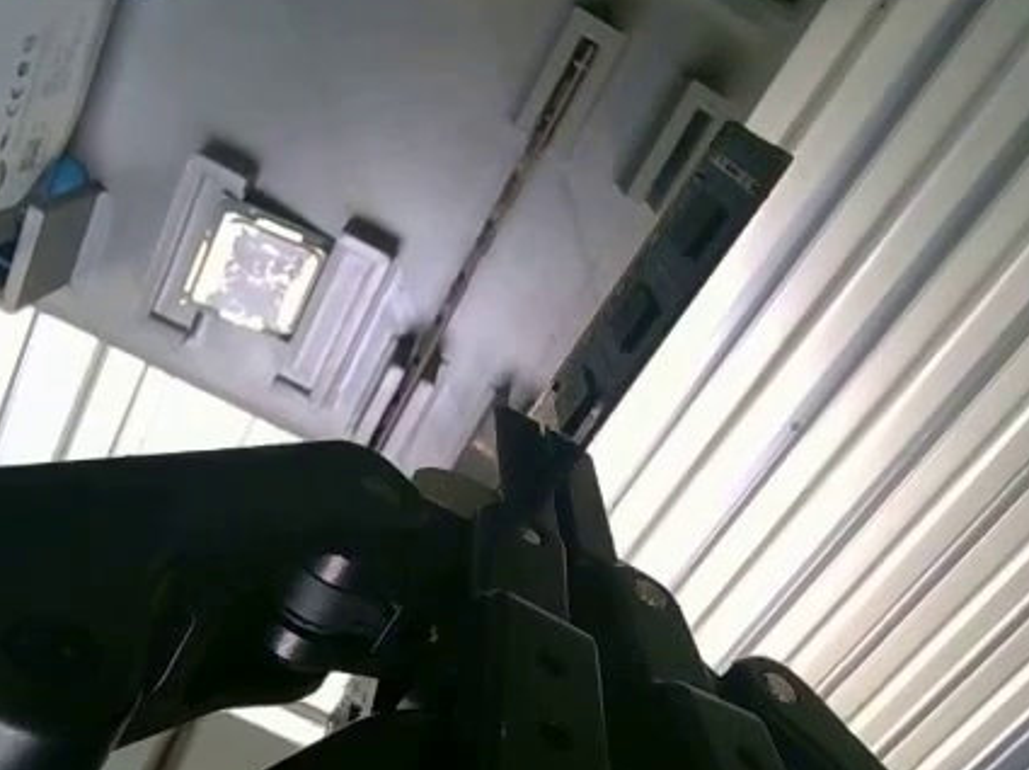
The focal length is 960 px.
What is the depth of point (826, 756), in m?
0.106
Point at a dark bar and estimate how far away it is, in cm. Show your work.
Location: (679, 279)
Opposite edges: (554, 427), (760, 139)
Span in the image = √((760 − 554)² + (427 − 139)²) = 354 px
Real span ≈ 5.3 cm
Distance from the camera = focal length × real span / span in the image = 960 × 5.3 / 354 = 14.4 cm
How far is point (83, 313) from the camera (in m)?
0.305
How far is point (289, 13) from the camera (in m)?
0.263
